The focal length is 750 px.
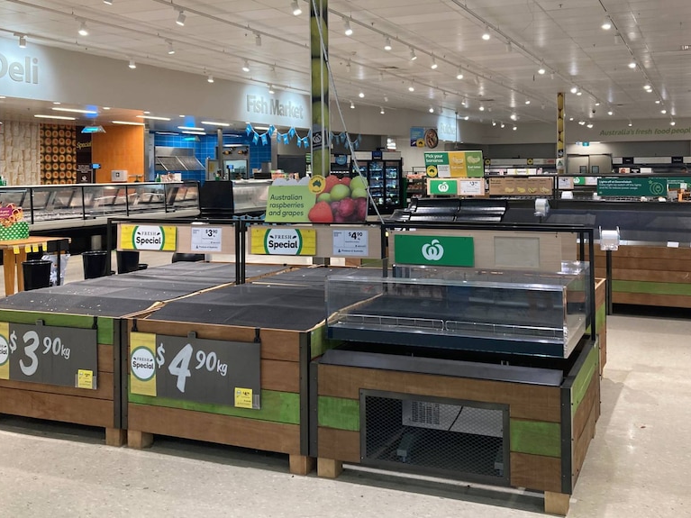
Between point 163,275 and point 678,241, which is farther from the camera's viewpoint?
point 678,241

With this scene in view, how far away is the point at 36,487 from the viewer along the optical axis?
132 inches

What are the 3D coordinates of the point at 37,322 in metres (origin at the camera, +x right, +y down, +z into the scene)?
(-1.62, 0.33, 3.98)

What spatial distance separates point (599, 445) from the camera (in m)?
3.84

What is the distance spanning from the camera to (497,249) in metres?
3.70

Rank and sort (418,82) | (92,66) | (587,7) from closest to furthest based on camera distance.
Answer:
(587,7), (92,66), (418,82)

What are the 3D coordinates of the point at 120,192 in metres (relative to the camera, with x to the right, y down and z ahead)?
(-3.95, -1.17, 13.25)

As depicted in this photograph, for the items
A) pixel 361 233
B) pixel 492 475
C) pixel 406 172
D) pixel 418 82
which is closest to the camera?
pixel 492 475

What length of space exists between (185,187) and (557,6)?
25.9 ft

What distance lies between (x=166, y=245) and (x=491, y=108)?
74.3 feet

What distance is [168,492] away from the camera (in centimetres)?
330

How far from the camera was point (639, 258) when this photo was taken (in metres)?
7.38

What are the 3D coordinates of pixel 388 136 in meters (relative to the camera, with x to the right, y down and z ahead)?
(1.53, -4.34, 26.68)

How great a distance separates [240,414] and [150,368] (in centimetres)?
53

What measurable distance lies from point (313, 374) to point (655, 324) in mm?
4796

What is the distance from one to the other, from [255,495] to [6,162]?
1612 cm

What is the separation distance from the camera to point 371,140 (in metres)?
27.2

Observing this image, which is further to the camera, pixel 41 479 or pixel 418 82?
pixel 418 82

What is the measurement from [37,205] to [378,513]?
33.1 feet

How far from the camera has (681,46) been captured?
13.7 metres

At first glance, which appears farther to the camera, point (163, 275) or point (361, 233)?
point (163, 275)

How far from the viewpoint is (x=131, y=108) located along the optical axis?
1485 centimetres

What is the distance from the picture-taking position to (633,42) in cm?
1343
